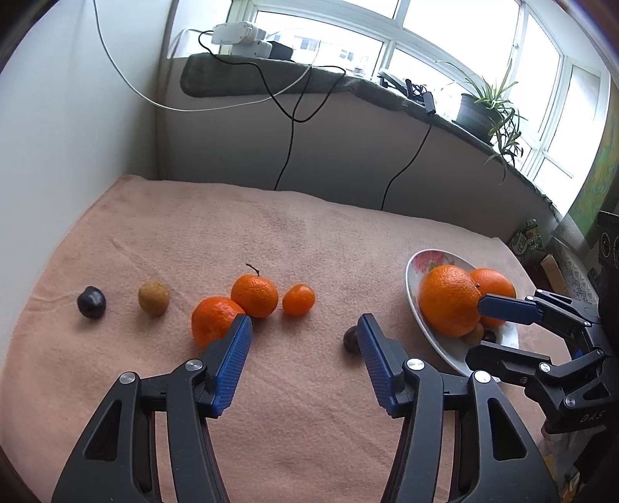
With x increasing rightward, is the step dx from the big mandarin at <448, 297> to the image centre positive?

no

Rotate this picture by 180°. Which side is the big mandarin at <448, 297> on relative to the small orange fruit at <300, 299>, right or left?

left

